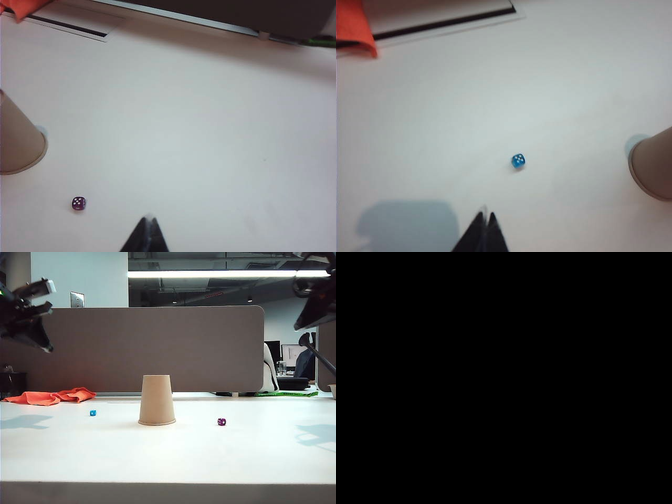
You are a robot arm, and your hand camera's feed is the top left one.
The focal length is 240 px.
> Could you work out how far sideways the hand must move to line up with the purple die at x=79, y=203 in cm? A rough figure will do. Reply in plain English.
The lateral offset of the purple die at x=79, y=203 from the gripper fingertips is 10 cm left.
> Please tell me the depth of the cup at x=18, y=144 as seen from the camera. Give it in cm. A rough figure will do. Reply in plain English.
Relative to the camera, the cup at x=18, y=144 sits at a depth of 29 cm.
> Exercise: find the lateral displacement from the fingertips to the cup at x=18, y=144. Give it in cm. A rough figure will do. Reply in plain English.
Measured left/right from the fingertips, the cup at x=18, y=144 sits 18 cm left.
> Determine if the end effector, advanced 20 cm along its pointing direction, would still be short of the purple die at x=79, y=203. (yes/no)
No
